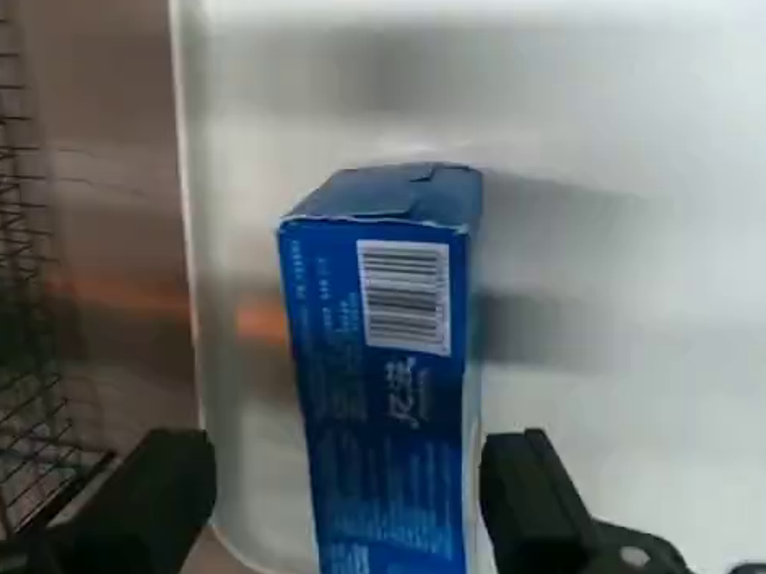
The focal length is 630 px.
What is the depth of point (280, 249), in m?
0.178
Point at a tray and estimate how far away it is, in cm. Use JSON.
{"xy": [643, 46], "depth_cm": 18.9}
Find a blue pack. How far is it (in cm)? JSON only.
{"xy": [387, 366], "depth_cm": 18.4}
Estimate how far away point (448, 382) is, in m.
0.180
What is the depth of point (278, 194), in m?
0.238
